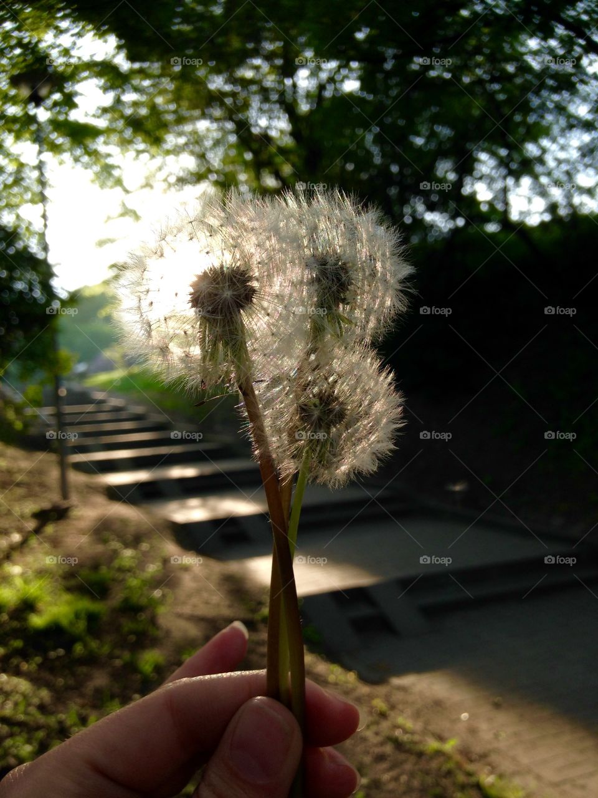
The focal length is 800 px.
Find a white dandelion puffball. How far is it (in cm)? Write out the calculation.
Location: (209, 293)
Endpoints: (167, 379), (253, 196)
Size in the image = sqrt((253 - 167)^2 + (379 - 196)^2) = 202 px
Physical size ≈ 5.4 cm
Distance = focal length * physical size / size in the image = 800 * 5.4 / 202 = 21.4 cm
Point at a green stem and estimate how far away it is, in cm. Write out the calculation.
Location: (281, 565)
Endpoints: (248, 378), (301, 728)
Size in the image = sqrt((301 - 248)^2 + (728 - 378)^2) = 354 px
Physical size ≈ 9.1 cm
Distance = focal length * physical size / size in the image = 800 * 9.1 / 354 = 20.6 cm
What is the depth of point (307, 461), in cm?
21.3
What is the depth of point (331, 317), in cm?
21.2
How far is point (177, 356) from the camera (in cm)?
22.2
